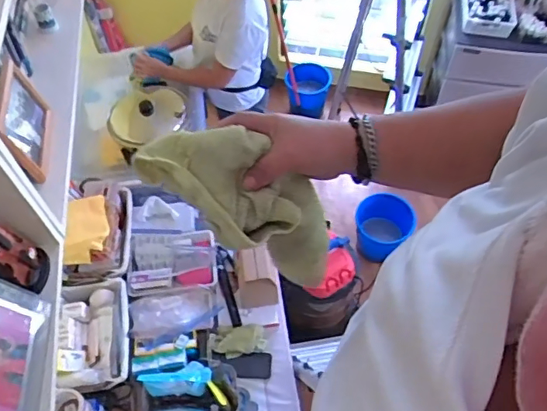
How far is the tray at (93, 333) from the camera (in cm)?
158.6
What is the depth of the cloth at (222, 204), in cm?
49.2
